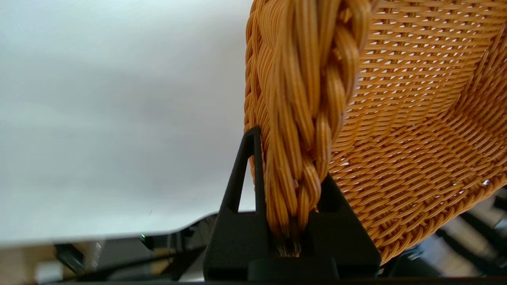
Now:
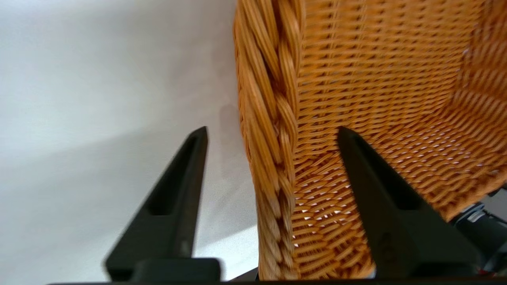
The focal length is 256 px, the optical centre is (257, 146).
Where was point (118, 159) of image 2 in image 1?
[203, 75]
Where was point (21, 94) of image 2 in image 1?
[181, 20]
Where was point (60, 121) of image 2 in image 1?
[189, 41]
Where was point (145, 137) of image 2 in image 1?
[221, 69]
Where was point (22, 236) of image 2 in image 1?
[137, 99]
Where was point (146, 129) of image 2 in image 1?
[223, 65]
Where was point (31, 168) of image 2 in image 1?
[164, 59]
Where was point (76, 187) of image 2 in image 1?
[176, 82]
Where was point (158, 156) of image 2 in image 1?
[222, 84]
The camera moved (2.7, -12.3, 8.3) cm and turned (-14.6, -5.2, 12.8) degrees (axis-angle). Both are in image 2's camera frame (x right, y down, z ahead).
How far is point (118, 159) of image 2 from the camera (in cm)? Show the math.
Same point in image 1: (203, 75)
Lens distortion: small
With the camera's turn undone = (203, 75) rotated by (14.6, 5.2, -12.8) degrees = (199, 13)
Disparity in y = 13 - 159 = -146 px
Pixels from centre = 13 - 146 = -133 px
Depth = (focal length × move down - pixels from centre × move ahead) / disparity = (256 × (-12.3) - (-133) × 8.3) / (-146) = (-3148.8 - (-1103.9)) / (-146) = -2044.9 / (-146) = 14.0 cm
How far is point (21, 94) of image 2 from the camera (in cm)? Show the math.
Same point in image 1: (181, 20)
Lens distortion: small
With the camera's turn undone = (181, 20) rotated by (14.6, 5.2, -12.8) degrees = (158, -47)
Disparity in y = -47 - 94 = -141 px
Pixels from centre = -47 - 146 = -193 px
Depth = (focal length × move down - pixels from centre × move ahead) / disparity = (256 × (-12.3) - (-193) × 8.3) / (-141) = (-3148.8 - (-1601.9)) / (-141) = -1546.9 / (-141) = 11.0 cm
